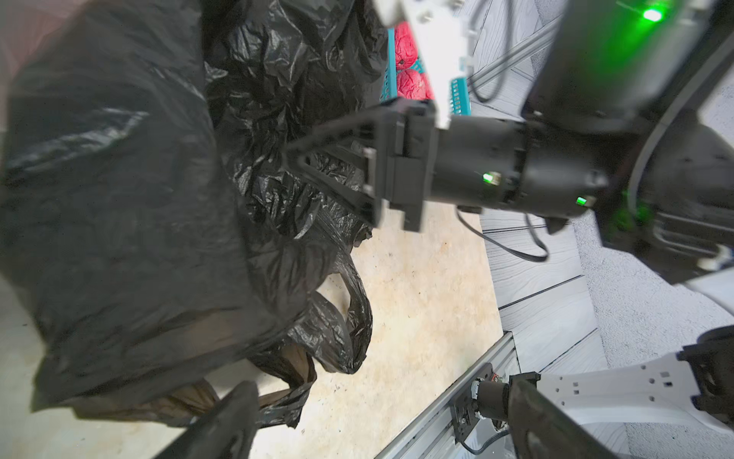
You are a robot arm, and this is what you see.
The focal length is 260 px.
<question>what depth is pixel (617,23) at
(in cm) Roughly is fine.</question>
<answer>About 10cm</answer>
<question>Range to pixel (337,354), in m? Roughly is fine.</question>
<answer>About 0.26m</answer>
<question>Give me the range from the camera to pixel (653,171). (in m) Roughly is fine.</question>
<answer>About 0.13m</answer>
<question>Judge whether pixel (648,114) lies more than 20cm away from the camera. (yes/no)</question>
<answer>No</answer>
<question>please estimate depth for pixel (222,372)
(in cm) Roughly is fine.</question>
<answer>About 22cm</answer>
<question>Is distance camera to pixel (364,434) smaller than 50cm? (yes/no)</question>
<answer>Yes</answer>
